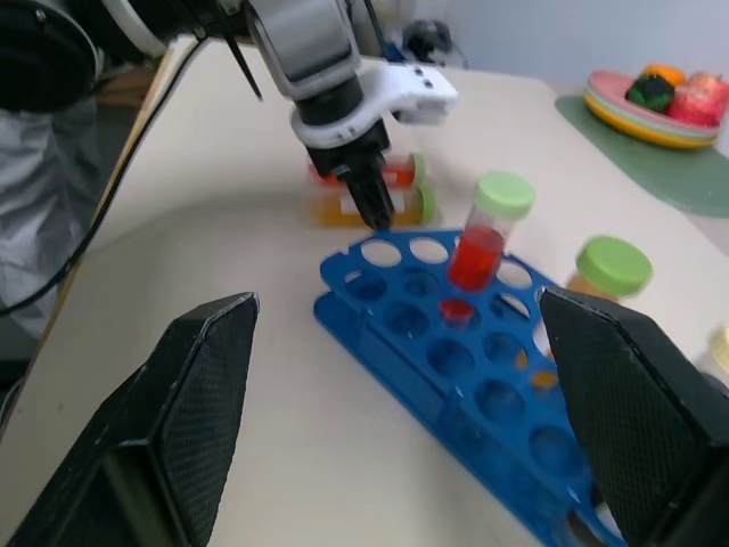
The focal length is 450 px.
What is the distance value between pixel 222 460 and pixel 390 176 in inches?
13.96

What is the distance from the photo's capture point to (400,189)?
0.40 meters

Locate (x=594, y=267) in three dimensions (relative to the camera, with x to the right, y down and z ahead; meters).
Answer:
(0.116, -0.005, 0.217)

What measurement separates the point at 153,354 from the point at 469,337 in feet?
0.72

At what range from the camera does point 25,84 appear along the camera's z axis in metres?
0.23

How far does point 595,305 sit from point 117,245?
33.4 centimetres

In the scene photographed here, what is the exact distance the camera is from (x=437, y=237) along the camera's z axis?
1.075 ft

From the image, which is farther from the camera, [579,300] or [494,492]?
[494,492]

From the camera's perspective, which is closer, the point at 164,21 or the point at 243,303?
the point at 243,303

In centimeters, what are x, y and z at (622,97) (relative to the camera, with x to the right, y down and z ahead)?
(39.0, -26.2, 64.7)

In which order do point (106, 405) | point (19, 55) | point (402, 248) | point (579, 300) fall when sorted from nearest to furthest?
point (106, 405) → point (579, 300) → point (19, 55) → point (402, 248)

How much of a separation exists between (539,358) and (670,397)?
214mm

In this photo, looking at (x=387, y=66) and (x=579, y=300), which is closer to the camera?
(x=579, y=300)

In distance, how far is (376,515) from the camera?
0.744 ft

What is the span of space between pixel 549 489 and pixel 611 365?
16.5cm

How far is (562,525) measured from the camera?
0.21m

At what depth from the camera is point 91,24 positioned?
237 millimetres

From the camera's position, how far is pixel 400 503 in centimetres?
23.3

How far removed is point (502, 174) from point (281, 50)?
0.14 m

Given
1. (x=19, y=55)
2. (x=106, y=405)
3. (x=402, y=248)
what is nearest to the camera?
(x=106, y=405)

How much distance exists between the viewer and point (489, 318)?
0.911ft

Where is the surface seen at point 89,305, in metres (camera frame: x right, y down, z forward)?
(-0.172, 0.019, 0.292)

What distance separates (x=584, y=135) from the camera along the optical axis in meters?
0.62
